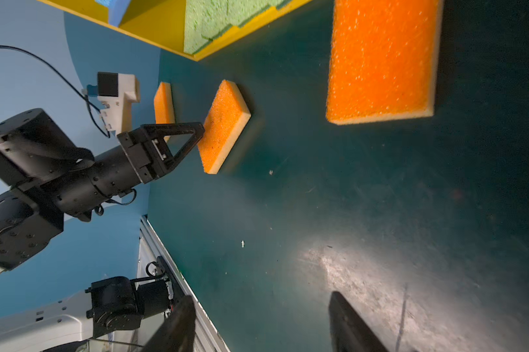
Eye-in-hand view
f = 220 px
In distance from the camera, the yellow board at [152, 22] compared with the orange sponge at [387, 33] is farther.
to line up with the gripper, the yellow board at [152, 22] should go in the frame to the right.
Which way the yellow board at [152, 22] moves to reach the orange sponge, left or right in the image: right.
